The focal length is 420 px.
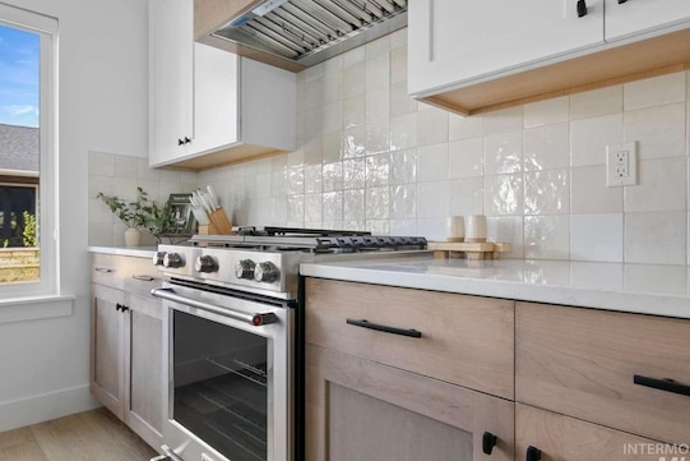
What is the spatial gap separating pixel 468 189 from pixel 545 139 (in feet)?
0.98

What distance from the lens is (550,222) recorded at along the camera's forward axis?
137 centimetres

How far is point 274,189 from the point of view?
236cm

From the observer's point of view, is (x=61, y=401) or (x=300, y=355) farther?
(x=61, y=401)

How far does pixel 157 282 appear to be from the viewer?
6.09 feet

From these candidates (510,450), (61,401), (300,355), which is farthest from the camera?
(61,401)

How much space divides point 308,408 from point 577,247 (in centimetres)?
93

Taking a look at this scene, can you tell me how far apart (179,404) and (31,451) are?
1.06 metres

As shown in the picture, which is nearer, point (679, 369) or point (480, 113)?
point (679, 369)

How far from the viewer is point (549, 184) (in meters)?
1.37

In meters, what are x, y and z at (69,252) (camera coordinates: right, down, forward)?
(-1.65, 0.13, 2.50)

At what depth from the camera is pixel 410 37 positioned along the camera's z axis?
1.31 meters

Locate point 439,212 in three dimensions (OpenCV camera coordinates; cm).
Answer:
(36, -7, 163)

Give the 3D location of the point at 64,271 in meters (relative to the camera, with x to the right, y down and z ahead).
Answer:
(-1.67, 0.24, 2.48)

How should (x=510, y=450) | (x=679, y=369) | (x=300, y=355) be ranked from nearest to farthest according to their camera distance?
(x=679, y=369)
(x=510, y=450)
(x=300, y=355)

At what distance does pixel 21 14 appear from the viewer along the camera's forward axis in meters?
2.37

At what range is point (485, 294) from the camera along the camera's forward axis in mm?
802

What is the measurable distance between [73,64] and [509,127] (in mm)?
2526

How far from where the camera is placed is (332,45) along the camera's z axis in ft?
6.23

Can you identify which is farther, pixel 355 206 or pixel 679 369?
pixel 355 206

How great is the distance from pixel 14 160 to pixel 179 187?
0.93 m

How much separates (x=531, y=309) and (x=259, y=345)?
789 millimetres

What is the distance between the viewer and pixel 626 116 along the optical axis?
1.23 meters
